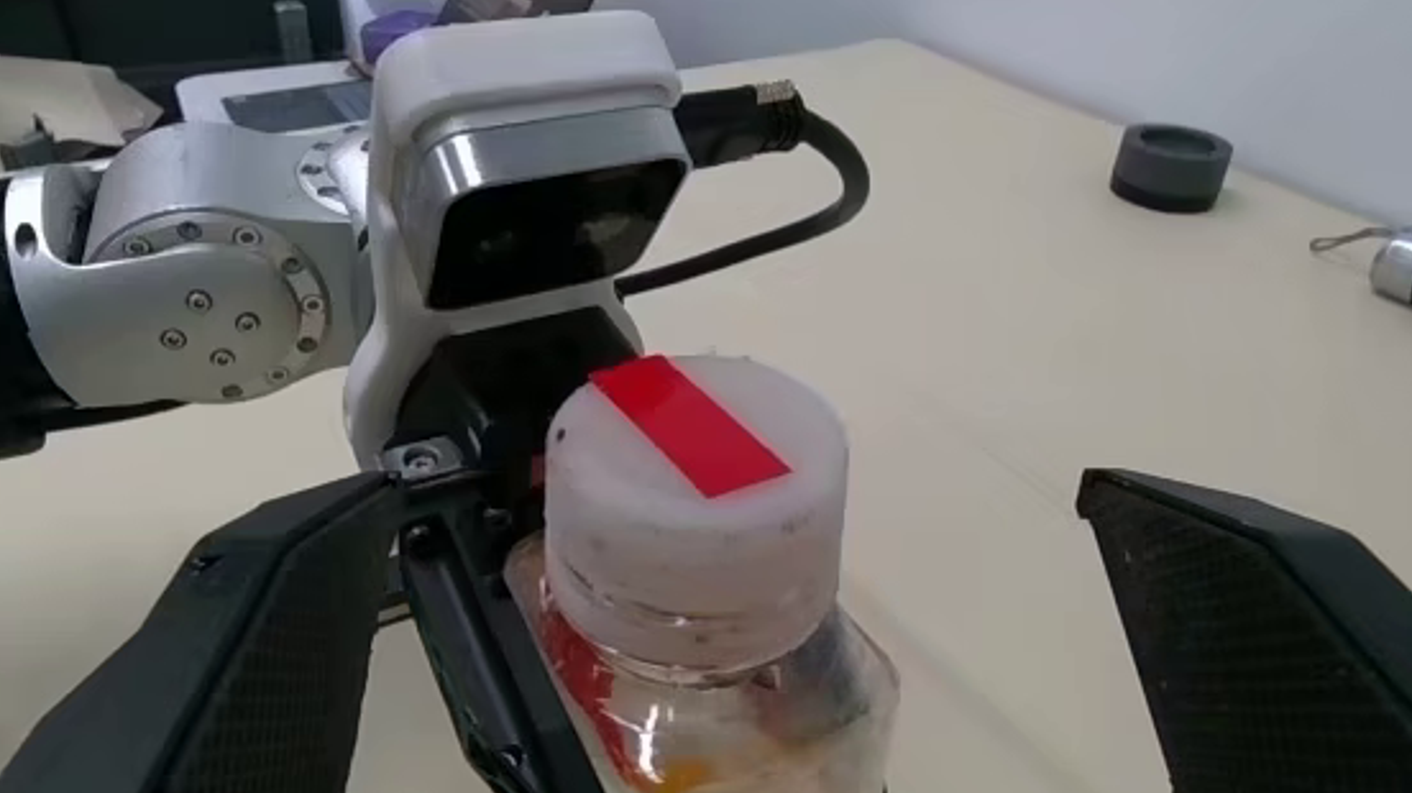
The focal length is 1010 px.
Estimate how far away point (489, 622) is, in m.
0.156
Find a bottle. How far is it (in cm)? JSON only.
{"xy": [732, 702], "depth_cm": 13.5}
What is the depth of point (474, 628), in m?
0.156
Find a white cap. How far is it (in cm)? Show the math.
Position in the image: (668, 574)
Opposite edges: (549, 509), (843, 517)
Span in the image = sqrt((843 - 549)^2 + (517 - 509)^2) = 294 px
Real span: about 3.7 cm
Distance from the camera = focal length * real span / span in the image = 1010 * 3.7 / 294 = 12.7 cm
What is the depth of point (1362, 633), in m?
0.066
